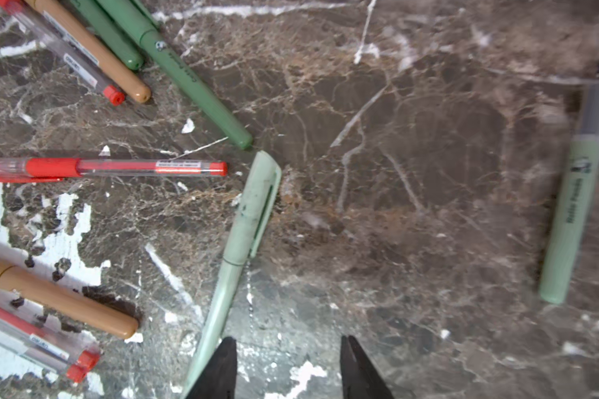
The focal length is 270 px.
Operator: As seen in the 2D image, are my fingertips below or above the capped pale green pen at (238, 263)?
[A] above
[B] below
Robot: B
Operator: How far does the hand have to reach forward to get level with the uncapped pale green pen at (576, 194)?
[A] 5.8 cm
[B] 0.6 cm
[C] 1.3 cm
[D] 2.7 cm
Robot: A
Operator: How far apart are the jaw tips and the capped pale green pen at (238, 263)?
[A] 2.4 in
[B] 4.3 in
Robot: A
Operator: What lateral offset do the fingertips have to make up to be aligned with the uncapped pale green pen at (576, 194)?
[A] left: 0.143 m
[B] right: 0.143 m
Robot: B
